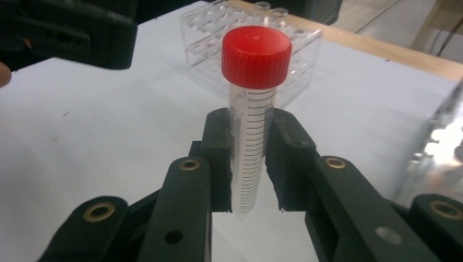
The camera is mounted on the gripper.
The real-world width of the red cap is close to 1.8 centimetres.
